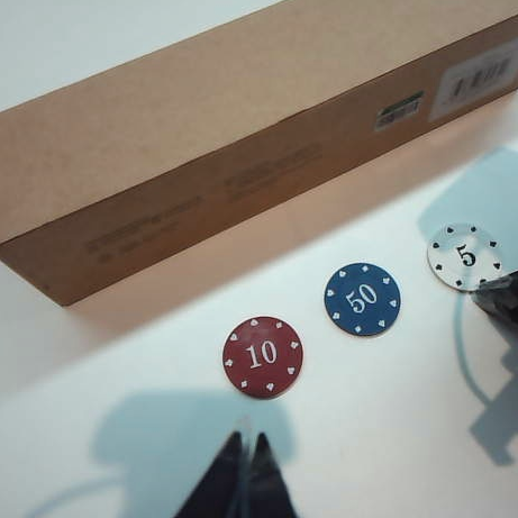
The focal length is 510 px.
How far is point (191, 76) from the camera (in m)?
0.232
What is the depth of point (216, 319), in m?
0.255
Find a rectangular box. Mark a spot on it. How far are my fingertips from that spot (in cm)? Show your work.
Where the fingertips would meet: at (246, 454), depth ≈ 9.5 cm
Rectangular box: at (264, 125), depth ≈ 22.1 cm
Ahead = object depth − fingertip depth = 22.1 − 9.5 = 12.6 cm
Right of the fingertips ≈ -0.4 cm
Down from the fingertips ≈ -9.2 cm
Total distance = √(ahead² + right² + down²) = √(12.6² + (-0.4)² + (-9.2)²) = 15.6 cm
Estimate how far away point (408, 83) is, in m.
0.248
